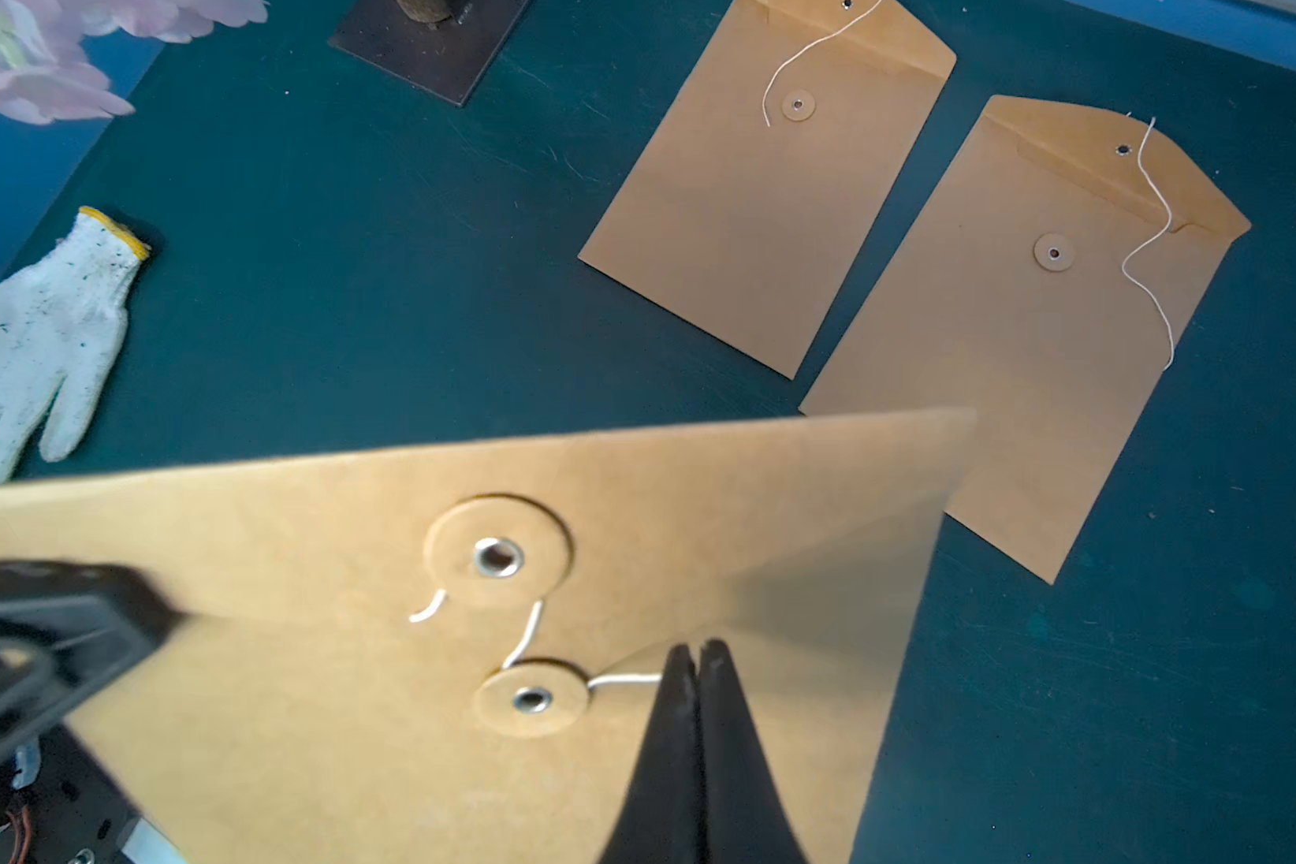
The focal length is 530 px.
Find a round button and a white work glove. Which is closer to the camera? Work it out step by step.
Round button: at (531, 698), depth ≈ 11.0 cm
White work glove: at (58, 363), depth ≈ 40.7 cm
Depths: 11.0 < 40.7
Closer to the camera: round button
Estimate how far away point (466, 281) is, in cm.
39.5
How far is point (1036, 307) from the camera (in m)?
0.345
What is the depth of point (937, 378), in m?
0.341
